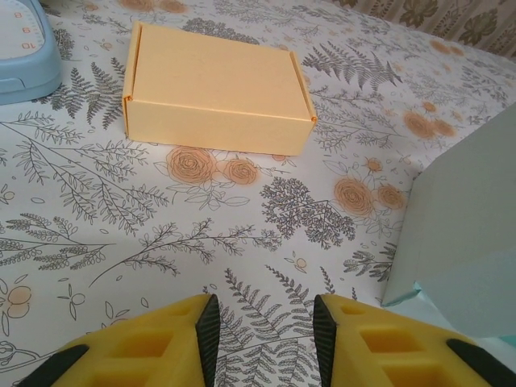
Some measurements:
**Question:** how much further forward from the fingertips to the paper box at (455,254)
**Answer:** 0.075 meters or so.

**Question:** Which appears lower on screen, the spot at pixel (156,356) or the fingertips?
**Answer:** The spot at pixel (156,356) is lower in the frame.

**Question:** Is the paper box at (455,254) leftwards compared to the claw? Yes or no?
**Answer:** no

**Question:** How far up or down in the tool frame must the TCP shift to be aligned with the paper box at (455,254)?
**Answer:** Go 0.036 meters down.

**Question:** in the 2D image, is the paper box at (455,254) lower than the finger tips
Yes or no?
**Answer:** No.

